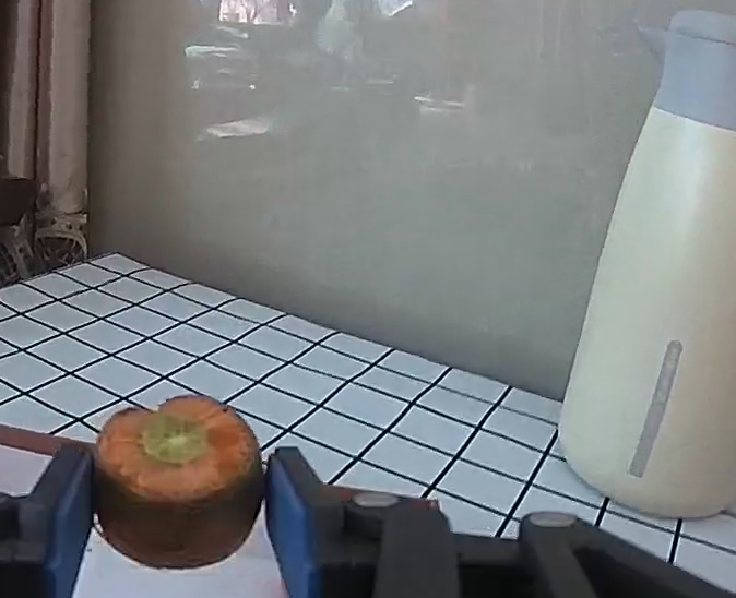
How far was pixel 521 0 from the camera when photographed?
54.7cm

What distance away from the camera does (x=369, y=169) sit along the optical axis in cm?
63.0

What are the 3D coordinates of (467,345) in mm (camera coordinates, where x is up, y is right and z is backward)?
(-35, 78, -625)

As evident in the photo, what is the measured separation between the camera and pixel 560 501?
17.75 inches

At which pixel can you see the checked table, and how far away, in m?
(311,362), 0.571 m

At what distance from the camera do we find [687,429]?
1.376 feet

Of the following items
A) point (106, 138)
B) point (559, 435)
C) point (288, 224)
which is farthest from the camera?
point (106, 138)

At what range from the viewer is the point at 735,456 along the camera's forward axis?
0.431m

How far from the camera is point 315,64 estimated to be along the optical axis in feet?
2.063

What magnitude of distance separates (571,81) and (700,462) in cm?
27.1

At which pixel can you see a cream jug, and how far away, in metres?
[704,297], 0.405 metres

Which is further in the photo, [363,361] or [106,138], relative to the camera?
[106,138]

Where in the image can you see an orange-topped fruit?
[180,493]

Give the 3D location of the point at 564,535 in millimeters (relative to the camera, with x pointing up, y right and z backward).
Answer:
(-28, 24, -93)

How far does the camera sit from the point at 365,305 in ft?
2.163

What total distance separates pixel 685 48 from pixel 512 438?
25.7cm

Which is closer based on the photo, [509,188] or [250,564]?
[250,564]

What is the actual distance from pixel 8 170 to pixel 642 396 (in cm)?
59.4

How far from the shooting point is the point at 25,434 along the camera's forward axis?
0.343 metres

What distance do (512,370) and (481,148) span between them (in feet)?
0.544
